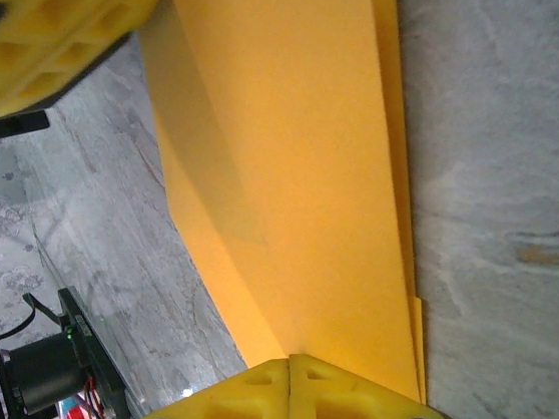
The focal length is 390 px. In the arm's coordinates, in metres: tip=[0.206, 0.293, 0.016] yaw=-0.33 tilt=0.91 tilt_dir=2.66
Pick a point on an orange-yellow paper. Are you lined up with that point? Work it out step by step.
Orange-yellow paper: at (295, 168)
Spot straight below the gripper: (303, 369)
Error right in the picture ≈ 0.001 m
Error up in the picture ≈ 0.049 m
Picture right, in the arm's axes = (cos(yaw), sin(yaw)) = (cos(-0.33), sin(-0.33)) = (0.946, -0.324)
Picture up, in the arm's axes = (-sin(yaw), cos(yaw)) = (0.324, 0.946)
Move = error right × picture right + error up × picture up = 0.001 × (0.946, -0.324) + 0.049 × (0.324, 0.946) = (0.017, 0.046) m
Target = tip + move = (0.206, 0.293) + (0.017, 0.046) = (0.223, 0.339) m
Distance to move = √(0.017² + 0.046²) = 0.049 m
Lined up (within 0.02 m)? 0.049 ≥ 0.02, so no
